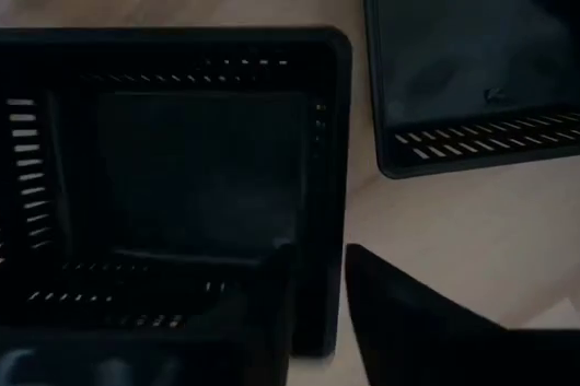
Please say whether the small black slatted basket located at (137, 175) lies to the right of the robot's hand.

no

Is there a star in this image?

no

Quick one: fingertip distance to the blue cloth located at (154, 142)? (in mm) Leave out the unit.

blue cloth not visible

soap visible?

no

